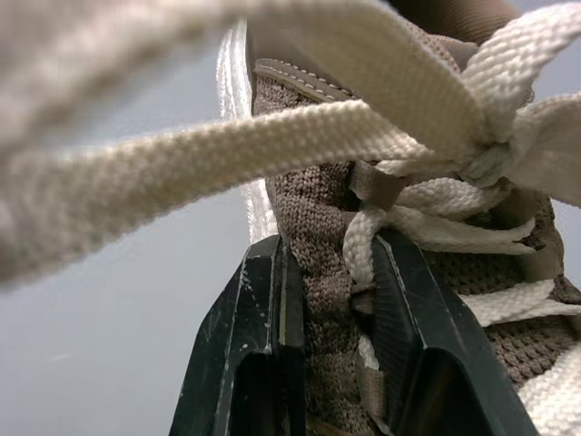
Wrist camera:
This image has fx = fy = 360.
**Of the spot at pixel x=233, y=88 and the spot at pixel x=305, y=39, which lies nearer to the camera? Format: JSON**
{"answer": "spot at pixel x=305, y=39"}

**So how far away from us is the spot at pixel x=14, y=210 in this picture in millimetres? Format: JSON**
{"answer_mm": 72}

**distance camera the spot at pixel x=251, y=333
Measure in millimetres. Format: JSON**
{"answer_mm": 63}

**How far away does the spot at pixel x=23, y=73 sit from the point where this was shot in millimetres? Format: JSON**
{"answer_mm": 91}

